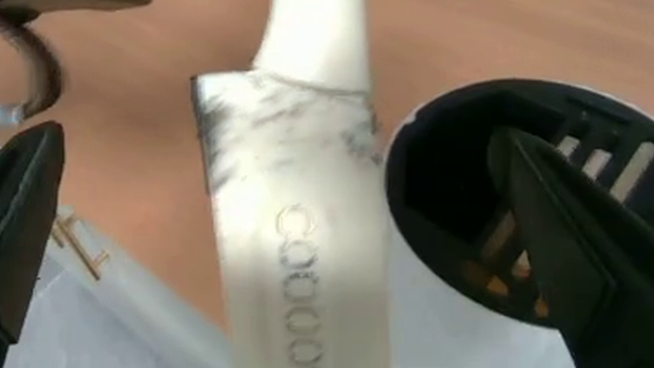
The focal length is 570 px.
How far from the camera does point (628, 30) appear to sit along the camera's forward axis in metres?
0.64

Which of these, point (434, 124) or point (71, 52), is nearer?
point (434, 124)

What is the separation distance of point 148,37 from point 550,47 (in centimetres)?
46.5

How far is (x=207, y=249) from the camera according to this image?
490mm

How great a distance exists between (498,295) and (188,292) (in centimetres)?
29.0

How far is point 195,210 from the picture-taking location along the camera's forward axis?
51.7 centimetres

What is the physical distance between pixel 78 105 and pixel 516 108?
49.6 centimetres

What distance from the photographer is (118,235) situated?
0.50 metres

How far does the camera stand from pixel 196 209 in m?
0.52

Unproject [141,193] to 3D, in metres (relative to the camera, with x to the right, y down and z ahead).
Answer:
(-0.180, 0.010, 0.533)

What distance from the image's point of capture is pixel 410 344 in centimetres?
29.5

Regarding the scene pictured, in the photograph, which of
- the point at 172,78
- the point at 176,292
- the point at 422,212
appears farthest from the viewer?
the point at 172,78

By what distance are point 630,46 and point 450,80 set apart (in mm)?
184

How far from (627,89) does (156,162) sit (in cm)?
45.7

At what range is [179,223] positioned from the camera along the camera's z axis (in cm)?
50.9

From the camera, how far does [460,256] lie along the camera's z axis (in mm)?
257

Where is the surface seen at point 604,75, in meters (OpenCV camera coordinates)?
(0.267, -0.107, 0.593)

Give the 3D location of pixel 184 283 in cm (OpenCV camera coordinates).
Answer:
(-12.0, 8.4, 46.9)

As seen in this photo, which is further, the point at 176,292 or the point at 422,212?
the point at 176,292

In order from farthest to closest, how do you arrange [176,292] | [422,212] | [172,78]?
[172,78], [176,292], [422,212]

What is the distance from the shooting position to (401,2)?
69.6cm

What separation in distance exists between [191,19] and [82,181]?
10.85 inches

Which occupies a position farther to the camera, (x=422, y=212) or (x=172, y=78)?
(x=172, y=78)
